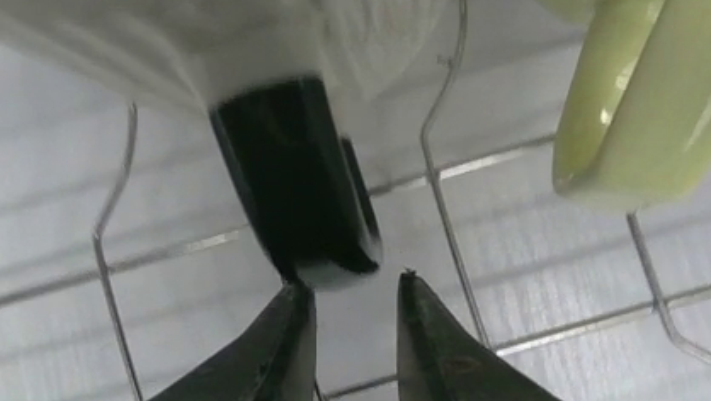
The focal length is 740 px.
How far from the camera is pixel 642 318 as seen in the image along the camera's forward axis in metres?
0.200

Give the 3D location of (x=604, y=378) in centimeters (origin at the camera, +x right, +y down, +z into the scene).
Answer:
(6.8, 4.9, 20.0)

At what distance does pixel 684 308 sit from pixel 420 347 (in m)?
0.125

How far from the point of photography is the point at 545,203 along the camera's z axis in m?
0.202

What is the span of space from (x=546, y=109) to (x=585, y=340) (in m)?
0.065

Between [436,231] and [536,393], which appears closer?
[536,393]

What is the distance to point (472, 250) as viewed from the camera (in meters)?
0.203

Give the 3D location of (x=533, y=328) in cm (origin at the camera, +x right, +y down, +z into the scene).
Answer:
(4.9, 3.5, 20.2)

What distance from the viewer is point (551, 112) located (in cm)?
20.3

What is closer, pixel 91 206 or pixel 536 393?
pixel 536 393

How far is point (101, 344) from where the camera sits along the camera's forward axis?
0.689 feet

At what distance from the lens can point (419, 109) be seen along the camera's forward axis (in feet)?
0.675

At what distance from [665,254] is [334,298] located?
0.302 ft

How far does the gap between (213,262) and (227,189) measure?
0.021 metres

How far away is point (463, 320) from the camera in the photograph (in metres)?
0.203

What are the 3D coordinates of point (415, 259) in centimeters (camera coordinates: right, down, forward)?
(1.7, 1.6, 20.4)

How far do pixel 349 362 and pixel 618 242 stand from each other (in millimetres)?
81

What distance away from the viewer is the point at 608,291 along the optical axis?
0.658 feet

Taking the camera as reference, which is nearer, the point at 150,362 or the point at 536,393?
the point at 536,393

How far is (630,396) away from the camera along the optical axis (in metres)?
0.199

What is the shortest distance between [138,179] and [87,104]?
2.6 centimetres
